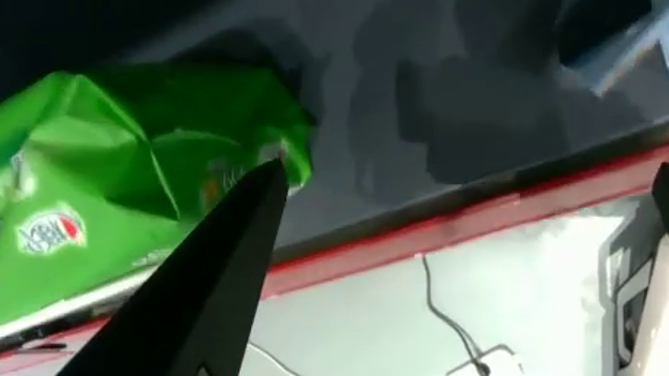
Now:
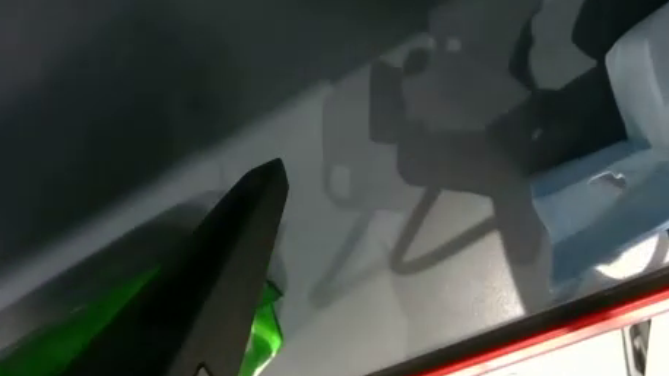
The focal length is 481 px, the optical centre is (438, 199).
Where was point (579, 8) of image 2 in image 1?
out of view
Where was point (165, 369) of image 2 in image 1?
on the gripper
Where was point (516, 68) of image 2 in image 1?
out of view
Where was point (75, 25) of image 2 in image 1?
out of view
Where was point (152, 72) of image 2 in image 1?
out of view
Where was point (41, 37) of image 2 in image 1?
out of view
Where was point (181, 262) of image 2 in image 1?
on the gripper
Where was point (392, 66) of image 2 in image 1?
out of view
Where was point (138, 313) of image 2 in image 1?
on the gripper
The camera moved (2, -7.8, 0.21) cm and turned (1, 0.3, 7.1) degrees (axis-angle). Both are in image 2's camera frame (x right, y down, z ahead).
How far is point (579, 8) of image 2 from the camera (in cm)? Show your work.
Same point in image 1: out of view, so can't triangulate
Depth by eye ≈ 18.9 cm
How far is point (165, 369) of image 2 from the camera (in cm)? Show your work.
Same point in image 1: it moves with the camera, so can't triangulate
Depth by eye ≈ 7.2 cm
